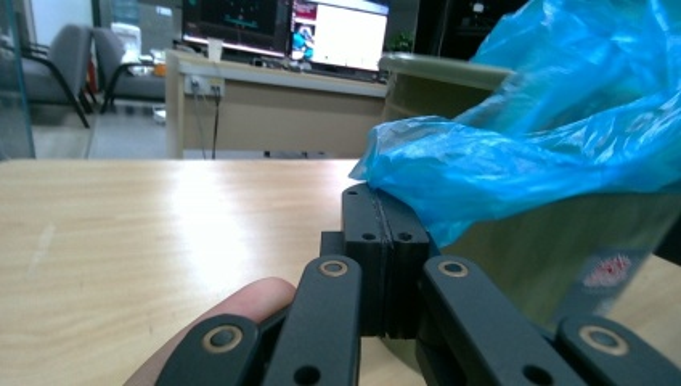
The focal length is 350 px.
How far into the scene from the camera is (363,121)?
211.8cm

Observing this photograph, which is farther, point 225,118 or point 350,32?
point 350,32

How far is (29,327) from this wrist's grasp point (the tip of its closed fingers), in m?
0.26

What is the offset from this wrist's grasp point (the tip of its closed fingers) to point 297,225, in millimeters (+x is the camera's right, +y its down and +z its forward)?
(-60, 32, 308)

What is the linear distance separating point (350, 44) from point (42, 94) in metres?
2.31

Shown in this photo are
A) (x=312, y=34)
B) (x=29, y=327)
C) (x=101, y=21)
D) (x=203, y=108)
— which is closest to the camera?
(x=29, y=327)

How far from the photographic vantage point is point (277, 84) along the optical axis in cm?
174.5

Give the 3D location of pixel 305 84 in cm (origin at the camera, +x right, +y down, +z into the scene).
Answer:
(-17.7, -56.1, 180.1)

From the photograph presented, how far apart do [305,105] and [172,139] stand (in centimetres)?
70.7

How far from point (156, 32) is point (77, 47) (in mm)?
1915

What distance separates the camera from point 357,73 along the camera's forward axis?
7.612ft

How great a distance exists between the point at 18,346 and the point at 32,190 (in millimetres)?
258

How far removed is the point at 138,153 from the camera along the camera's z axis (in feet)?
8.04

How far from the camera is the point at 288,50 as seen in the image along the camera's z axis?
7.179 ft

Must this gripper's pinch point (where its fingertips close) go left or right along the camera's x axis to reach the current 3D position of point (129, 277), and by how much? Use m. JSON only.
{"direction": "left", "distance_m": 0.184}

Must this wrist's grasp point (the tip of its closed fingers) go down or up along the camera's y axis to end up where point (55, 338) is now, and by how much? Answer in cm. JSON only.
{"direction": "down", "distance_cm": 8.6}

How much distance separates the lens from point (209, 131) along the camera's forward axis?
65.45 inches

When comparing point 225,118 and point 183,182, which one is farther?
point 225,118

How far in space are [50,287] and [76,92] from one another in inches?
129.68

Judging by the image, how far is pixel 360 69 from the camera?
2319 mm

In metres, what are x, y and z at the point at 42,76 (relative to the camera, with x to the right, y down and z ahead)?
(-2.171, -0.850, 2.522)

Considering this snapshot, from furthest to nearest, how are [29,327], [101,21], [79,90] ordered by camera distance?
[101,21] → [79,90] → [29,327]

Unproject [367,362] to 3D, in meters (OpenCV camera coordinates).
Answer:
(0.019, 0.119, 0.243)

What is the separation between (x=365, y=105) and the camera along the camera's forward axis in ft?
6.80

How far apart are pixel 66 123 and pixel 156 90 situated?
82.3 centimetres

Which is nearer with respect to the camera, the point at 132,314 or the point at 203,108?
the point at 132,314

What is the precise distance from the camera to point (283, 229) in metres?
0.41
